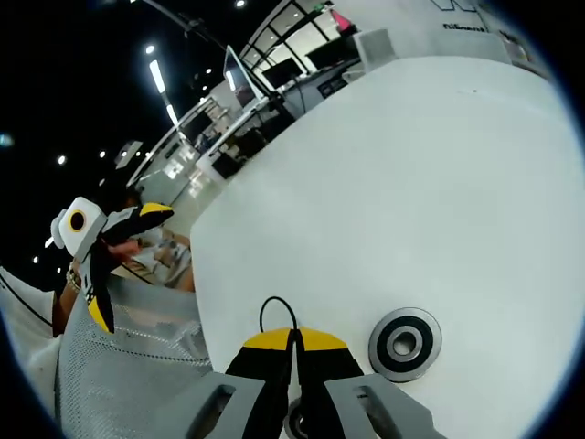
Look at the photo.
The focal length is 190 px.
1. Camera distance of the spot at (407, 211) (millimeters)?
145 millimeters
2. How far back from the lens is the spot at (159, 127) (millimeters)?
3362 millimeters
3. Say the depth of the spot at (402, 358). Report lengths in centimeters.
7.1 centimeters
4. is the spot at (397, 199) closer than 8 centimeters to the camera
no
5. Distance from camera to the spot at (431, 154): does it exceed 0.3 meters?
no
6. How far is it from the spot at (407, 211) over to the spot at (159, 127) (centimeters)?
535.5 centimeters
